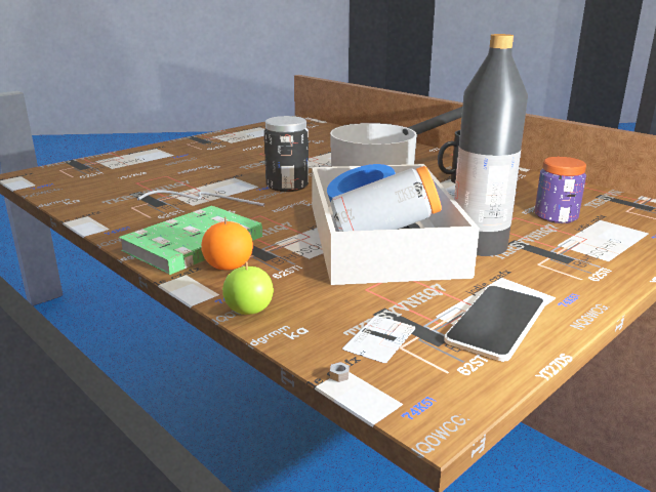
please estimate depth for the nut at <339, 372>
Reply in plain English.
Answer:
I'd say 644 millimeters.
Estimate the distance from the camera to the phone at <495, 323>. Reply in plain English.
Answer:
Somewhere near 737 millimeters.
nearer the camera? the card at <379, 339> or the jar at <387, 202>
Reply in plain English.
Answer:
It's the card.
